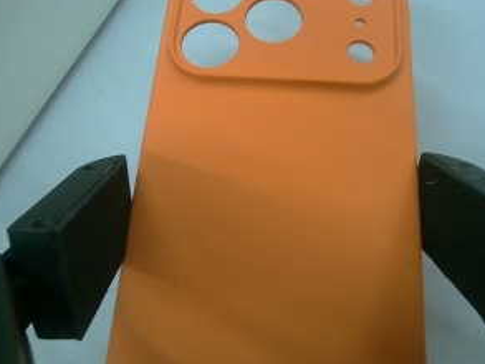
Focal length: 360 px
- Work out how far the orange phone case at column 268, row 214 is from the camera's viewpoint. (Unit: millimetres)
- Approx. 87 mm
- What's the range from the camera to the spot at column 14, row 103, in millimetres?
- Approx. 167 mm
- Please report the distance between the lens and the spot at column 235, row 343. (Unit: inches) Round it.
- Approx. 3 in
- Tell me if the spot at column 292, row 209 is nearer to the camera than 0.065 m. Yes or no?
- No
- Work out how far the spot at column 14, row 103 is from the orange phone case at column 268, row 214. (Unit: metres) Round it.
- Approx. 0.15 m
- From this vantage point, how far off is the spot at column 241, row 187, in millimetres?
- Approx. 89 mm
